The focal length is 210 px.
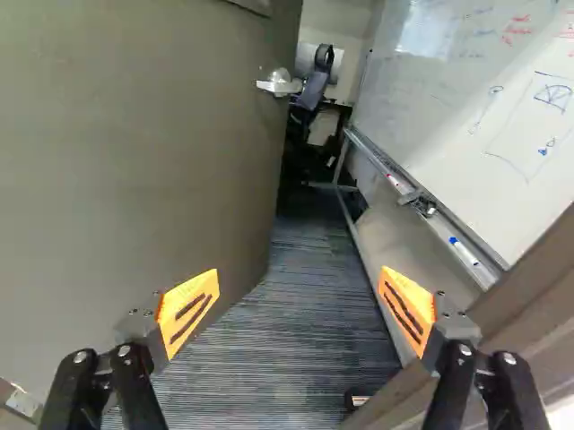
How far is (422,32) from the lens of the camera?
1.021 meters

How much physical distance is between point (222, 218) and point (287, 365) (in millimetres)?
705

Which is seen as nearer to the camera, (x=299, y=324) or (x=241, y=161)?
(x=241, y=161)

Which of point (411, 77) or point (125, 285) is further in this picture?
point (411, 77)

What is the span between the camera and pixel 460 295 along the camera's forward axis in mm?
829

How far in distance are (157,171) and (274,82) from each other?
399 mm

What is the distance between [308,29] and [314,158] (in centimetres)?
150.6

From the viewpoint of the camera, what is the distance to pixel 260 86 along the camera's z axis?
2.013 ft

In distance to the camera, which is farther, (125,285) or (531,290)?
(125,285)

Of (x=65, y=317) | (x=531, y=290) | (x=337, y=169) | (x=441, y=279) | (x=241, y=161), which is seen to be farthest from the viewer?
(x=337, y=169)

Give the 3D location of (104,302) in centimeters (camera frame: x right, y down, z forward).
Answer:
(-49.0, 20.1, 54.4)

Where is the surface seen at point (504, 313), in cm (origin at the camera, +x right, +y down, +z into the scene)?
(28.3, 11.9, 28.0)

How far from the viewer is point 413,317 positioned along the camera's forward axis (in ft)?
0.435

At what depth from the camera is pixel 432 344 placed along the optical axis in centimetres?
11.4

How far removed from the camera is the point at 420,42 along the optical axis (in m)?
1.038

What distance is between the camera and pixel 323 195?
2.256 m

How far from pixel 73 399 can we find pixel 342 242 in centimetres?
169.5

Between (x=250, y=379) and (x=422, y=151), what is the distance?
1.228m

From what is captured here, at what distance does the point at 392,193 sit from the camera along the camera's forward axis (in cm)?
143.8

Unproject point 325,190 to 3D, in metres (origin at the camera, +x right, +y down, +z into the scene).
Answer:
(0.336, -0.377, 2.357)

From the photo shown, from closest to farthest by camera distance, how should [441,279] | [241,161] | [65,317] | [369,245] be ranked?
1. [65,317]
2. [241,161]
3. [441,279]
4. [369,245]

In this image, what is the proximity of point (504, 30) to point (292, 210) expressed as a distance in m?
1.550

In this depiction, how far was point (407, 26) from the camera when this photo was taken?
116.2cm
